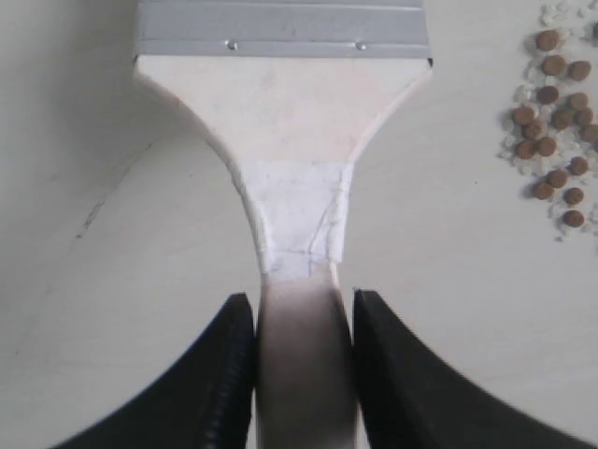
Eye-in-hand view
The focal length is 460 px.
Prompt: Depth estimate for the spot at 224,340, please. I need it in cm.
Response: ~9.1 cm

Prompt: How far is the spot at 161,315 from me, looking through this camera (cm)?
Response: ~23.3 cm

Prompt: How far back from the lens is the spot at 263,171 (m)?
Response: ~0.105 m

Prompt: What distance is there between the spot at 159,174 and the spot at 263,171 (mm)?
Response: ~115 mm

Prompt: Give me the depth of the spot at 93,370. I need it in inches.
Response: ~9.7 in

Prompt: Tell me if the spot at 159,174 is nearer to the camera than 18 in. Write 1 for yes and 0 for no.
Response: 1

